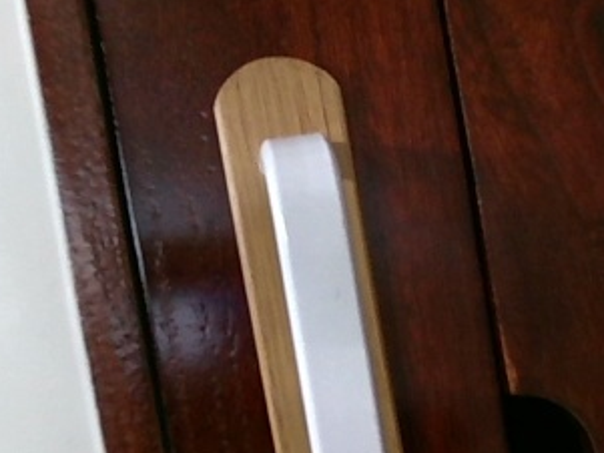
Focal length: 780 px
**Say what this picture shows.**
A white bar lies along a light wooden strip with a rounded end, against dark reddish-brown wood with a pale area at the left edge.

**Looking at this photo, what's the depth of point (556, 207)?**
about 17.9 cm

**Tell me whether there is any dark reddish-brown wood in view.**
Yes, there is.

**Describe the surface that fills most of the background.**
It is a glossy, dark reddish-brown wooden surface with dark grooves running along it.

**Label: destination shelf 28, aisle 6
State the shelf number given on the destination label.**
The destination shelf number is 28.

